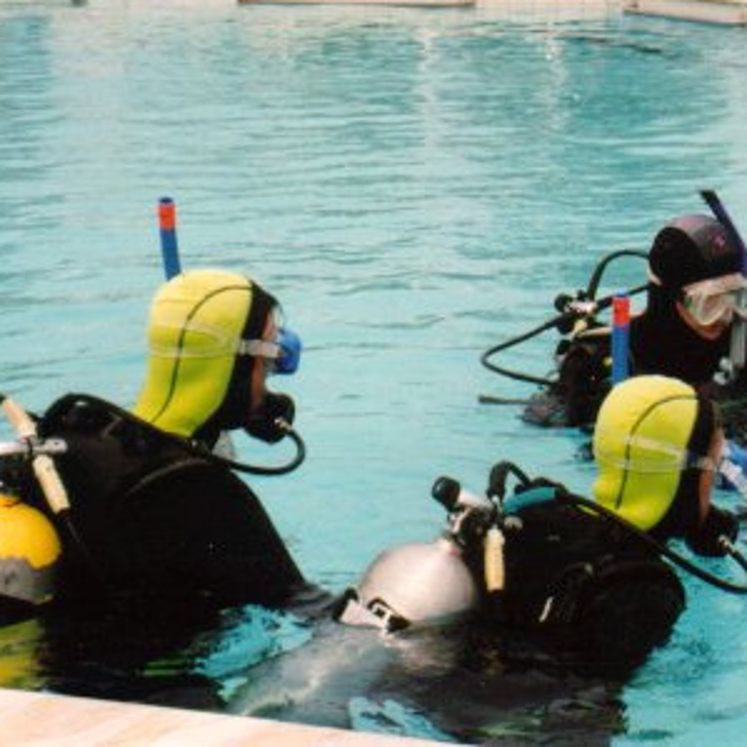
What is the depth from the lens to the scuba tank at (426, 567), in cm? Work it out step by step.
Edges: (484, 499), (379, 631)
Actual size across the line of sight ~ 30.8 cm
Size in the image = sqrt((484 - 379)**2 + (631 - 499)**2) = 169 px
Focal length ~ 2070 px
Depth = focal length * actual size / size in the image = 2070 * 30.8 / 169 = 377.3 cm
